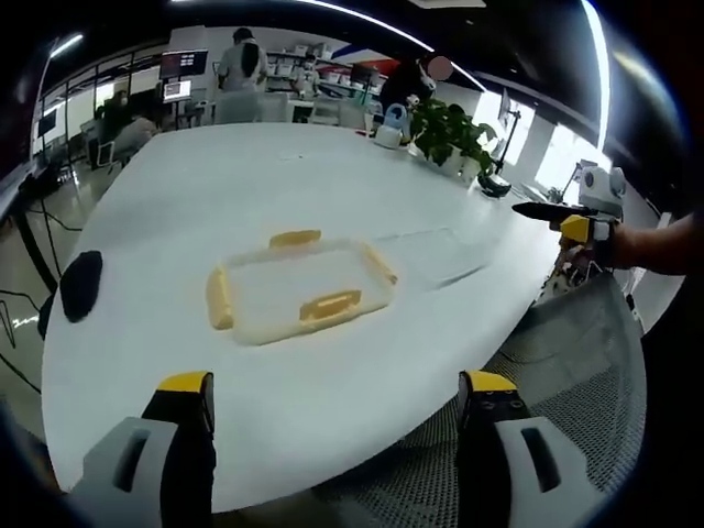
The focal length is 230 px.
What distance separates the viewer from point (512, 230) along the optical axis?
22.57 inches

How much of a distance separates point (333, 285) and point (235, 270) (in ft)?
0.365

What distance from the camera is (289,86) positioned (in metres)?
3.622

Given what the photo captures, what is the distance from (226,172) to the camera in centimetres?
42.4

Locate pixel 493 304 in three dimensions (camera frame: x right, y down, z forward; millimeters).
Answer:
(221, 56, 294)

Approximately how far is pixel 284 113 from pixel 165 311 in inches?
67.42

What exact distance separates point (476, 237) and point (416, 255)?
0.219 meters

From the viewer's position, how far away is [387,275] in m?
0.281

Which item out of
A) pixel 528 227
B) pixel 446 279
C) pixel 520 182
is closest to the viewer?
pixel 446 279

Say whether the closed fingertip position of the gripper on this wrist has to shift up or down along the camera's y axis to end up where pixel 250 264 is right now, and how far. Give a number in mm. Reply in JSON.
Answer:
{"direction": "up", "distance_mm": 53}

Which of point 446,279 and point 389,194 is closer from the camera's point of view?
point 446,279

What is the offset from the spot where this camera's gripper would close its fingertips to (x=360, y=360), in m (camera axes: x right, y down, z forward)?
(0.016, 0.032, 0.071)

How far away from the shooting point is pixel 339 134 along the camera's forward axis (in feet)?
3.059

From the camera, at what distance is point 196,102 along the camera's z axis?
2001 millimetres

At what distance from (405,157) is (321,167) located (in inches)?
18.96

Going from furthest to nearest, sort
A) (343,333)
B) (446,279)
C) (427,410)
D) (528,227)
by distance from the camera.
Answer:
(528,227), (446,279), (343,333), (427,410)

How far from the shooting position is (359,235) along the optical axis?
1.115ft

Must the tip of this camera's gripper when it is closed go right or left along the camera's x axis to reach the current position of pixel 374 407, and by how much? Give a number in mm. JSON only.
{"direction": "right", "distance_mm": 26}

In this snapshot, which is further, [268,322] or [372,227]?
[372,227]

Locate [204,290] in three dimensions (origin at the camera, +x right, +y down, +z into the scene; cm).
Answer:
(-14.5, 2.5, 20.7)

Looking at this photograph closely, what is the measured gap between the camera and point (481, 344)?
0.232m

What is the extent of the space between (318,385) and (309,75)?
5034mm

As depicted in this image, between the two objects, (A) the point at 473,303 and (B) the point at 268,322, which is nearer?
(B) the point at 268,322

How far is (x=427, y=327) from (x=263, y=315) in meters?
0.171

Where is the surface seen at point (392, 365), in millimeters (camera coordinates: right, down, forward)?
(42, 90, 196)

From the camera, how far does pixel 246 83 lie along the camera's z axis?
1662 mm

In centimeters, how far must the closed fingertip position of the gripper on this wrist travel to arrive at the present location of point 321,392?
6.6
